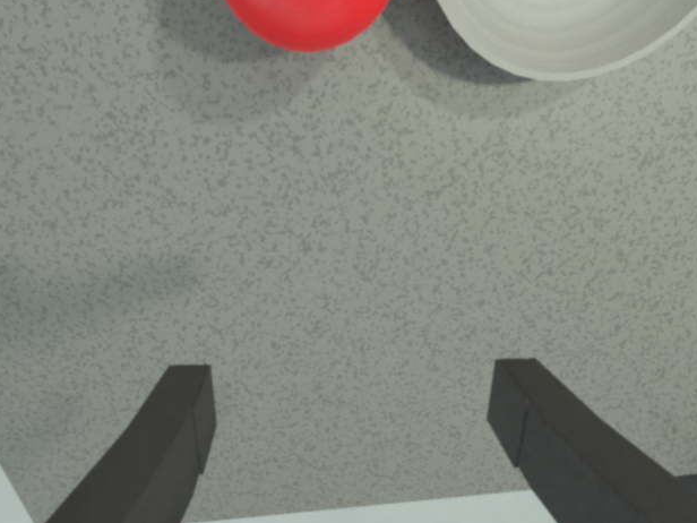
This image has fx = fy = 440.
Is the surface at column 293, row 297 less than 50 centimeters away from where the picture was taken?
yes
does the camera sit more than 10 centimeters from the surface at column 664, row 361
yes
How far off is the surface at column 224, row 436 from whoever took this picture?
29.1 centimeters
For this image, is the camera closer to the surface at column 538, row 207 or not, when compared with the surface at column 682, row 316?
yes
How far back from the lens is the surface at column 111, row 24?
18.0 centimeters
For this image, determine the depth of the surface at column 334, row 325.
26.2 centimeters
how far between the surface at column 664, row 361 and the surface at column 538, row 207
15.0 centimeters
